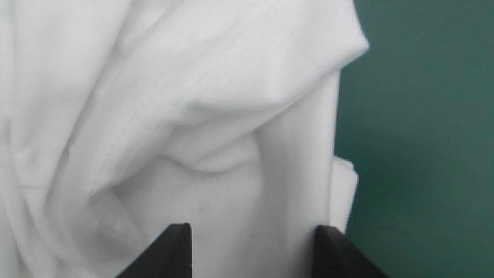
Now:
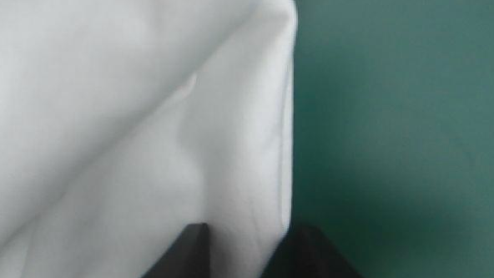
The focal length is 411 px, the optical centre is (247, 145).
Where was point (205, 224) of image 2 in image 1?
on the gripper
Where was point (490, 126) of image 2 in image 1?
out of view
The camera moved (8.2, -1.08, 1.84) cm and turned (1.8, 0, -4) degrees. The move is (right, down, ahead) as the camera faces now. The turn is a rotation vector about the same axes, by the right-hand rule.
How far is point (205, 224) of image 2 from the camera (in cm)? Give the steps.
Same point in image 1: it moves with the camera, so can't triangulate
Depth ~ 11.7 cm
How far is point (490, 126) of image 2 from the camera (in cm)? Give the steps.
Same point in image 1: out of view, so can't triangulate
Depth ~ 10.8 cm
